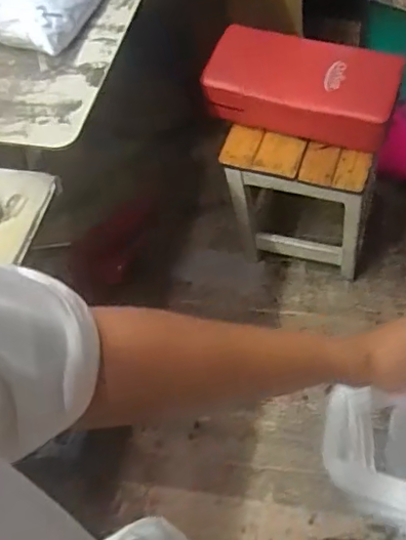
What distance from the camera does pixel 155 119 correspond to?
1.792m

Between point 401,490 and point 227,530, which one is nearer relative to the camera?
point 401,490

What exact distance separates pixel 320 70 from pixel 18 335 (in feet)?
3.121

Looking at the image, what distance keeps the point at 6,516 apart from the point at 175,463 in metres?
1.171

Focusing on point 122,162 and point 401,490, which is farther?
point 122,162

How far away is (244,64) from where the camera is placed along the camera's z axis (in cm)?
116.9

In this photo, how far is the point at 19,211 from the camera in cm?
83.7

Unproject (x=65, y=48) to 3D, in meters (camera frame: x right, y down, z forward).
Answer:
(-0.217, -0.358, 0.955)

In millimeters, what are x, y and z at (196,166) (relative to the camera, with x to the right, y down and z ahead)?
(-15, -303, 1689)

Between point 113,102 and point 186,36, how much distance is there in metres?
0.299

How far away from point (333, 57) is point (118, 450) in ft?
3.296

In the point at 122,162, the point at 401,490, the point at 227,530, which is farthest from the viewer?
the point at 122,162

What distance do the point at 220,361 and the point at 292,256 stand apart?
3.549ft

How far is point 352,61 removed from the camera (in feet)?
3.718

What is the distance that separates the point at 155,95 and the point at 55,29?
845 mm

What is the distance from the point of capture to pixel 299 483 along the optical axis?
135.0 centimetres

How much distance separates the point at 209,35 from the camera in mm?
1758

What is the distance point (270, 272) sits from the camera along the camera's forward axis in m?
1.586

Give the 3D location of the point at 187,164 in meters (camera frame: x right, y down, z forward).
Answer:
(-0.041, -0.310, 1.695)

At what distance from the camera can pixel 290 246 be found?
149.8 cm

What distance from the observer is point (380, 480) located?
555mm

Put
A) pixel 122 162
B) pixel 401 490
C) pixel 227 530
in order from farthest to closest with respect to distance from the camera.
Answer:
pixel 122 162, pixel 227 530, pixel 401 490
